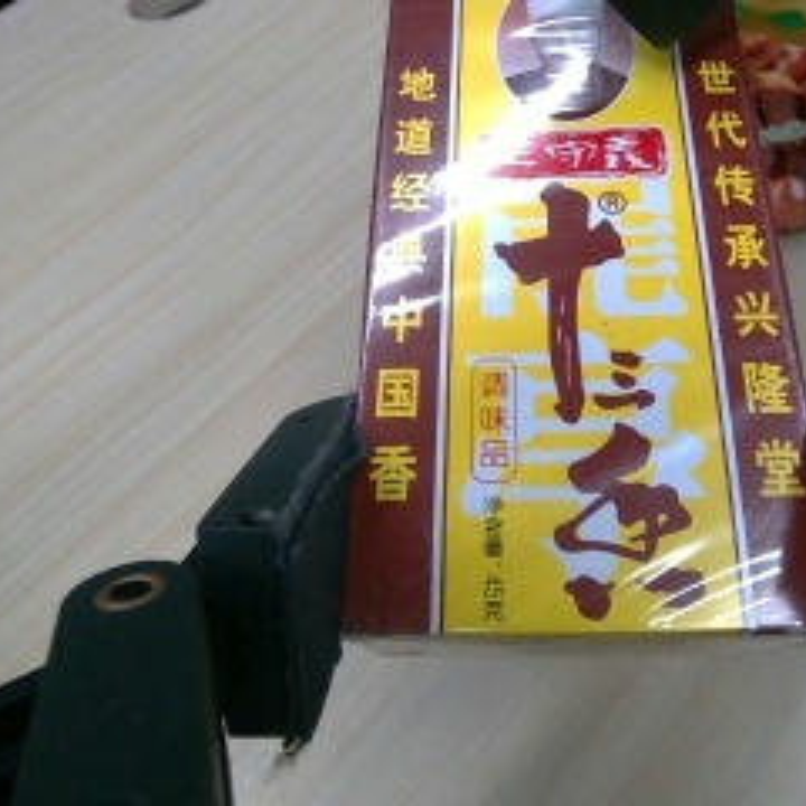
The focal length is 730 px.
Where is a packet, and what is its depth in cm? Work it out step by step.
Location: (586, 488)
Opposite edges: (367, 325), (790, 325)
Apparent span = 790 - 367 = 423 px
Actual span: about 5.2 cm
Depth = focal length * actual span / apparent span = 730 * 5.2 / 423 = 9.0 cm
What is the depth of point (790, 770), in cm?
15.0
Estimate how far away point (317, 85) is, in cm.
30.1
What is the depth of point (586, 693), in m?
0.16
